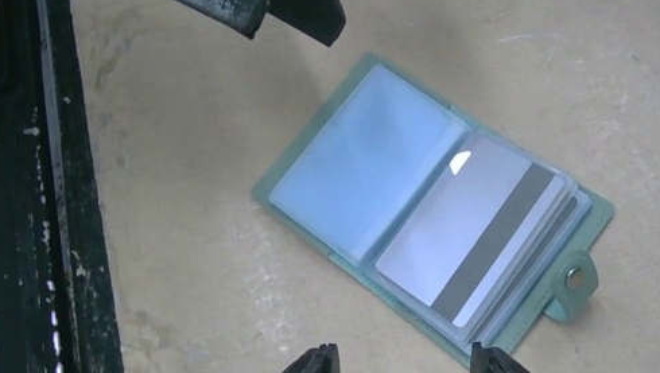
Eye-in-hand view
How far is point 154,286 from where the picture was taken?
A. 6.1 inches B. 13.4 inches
B. 13.4 inches
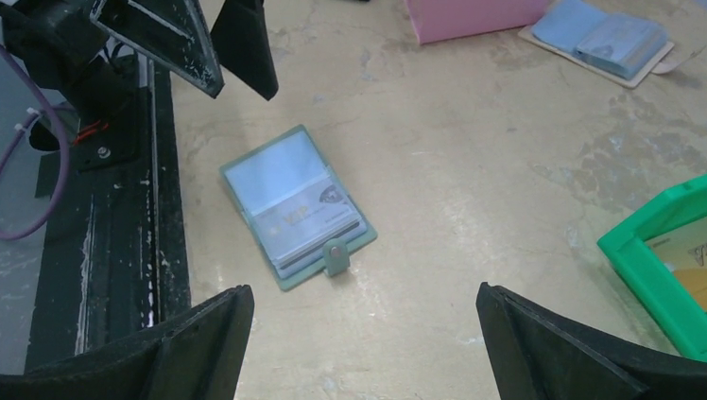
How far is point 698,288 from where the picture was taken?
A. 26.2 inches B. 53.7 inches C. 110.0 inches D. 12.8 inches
D. 12.8 inches
